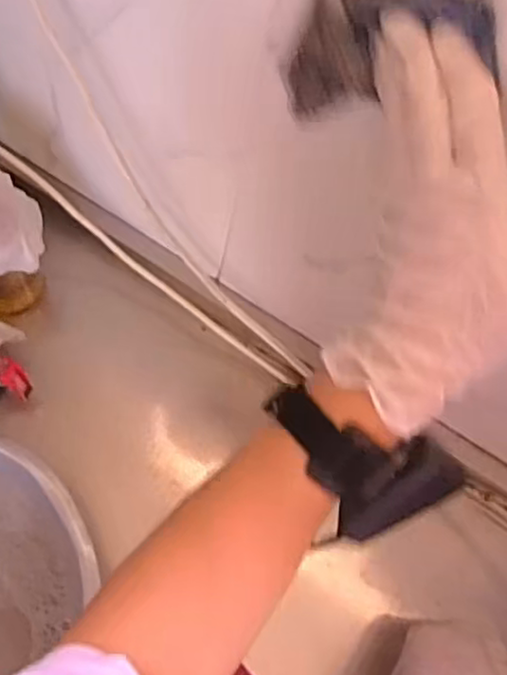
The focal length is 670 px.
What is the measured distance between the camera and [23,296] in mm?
729

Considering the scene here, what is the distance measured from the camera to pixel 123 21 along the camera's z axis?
46.0cm

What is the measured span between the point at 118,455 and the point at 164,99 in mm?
415

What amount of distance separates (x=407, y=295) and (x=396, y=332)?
0.063 ft

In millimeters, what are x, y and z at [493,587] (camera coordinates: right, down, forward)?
(262, 279, 839)

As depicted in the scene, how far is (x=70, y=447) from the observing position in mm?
739

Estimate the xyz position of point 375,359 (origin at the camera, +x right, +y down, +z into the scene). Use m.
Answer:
(0.059, 0.010, 0.353)

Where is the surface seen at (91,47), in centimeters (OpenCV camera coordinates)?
(-12.9, -23.0, 50.0)

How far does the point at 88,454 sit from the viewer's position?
74.8 cm

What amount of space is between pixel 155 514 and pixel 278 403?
0.46 m

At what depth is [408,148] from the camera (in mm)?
347

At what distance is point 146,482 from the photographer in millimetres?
774

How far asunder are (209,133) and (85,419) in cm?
37.0

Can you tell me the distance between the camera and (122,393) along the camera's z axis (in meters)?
0.76

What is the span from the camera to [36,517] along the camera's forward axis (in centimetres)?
63.1

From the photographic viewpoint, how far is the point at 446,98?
32.9 cm
